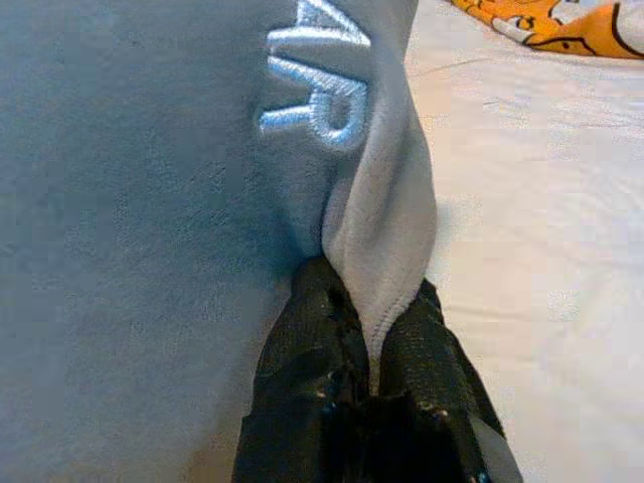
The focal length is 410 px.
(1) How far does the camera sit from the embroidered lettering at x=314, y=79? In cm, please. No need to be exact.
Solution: It's roughly 8 centimeters from the lens.
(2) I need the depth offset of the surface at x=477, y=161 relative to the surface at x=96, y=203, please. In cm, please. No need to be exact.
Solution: About 32 centimeters.
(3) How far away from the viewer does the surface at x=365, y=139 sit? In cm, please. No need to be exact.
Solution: The surface at x=365, y=139 sits about 8 centimeters away.
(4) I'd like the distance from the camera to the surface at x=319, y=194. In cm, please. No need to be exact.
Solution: Maybe 8 centimeters.
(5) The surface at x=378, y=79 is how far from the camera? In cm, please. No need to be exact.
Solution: Estimated at 8 centimeters.
